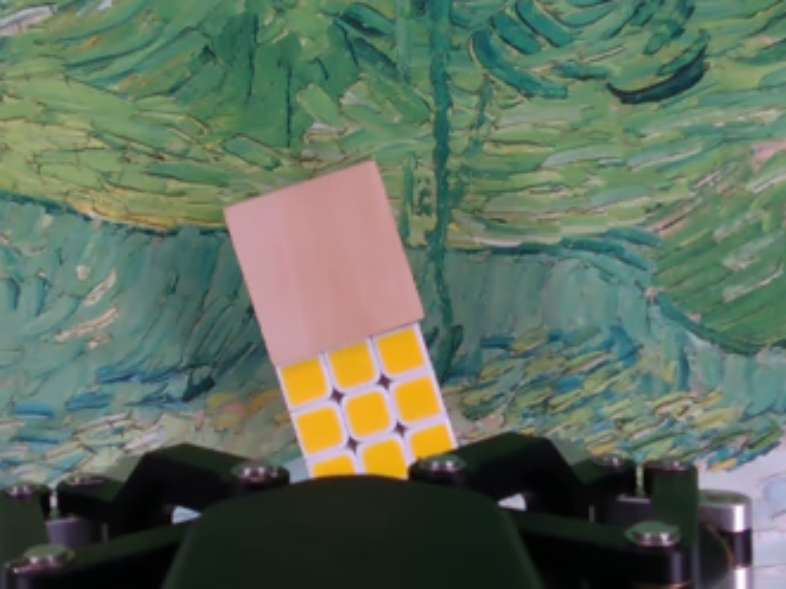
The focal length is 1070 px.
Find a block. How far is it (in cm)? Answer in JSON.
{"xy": [324, 257], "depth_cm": 39.1}
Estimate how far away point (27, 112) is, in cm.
44.6
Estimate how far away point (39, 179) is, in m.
0.45
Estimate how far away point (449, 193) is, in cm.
45.0
